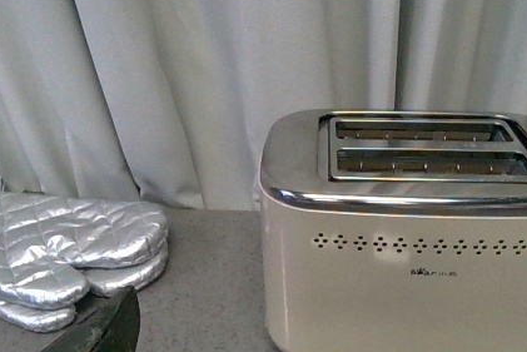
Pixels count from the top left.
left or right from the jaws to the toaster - Right.
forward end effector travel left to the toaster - 19 cm.
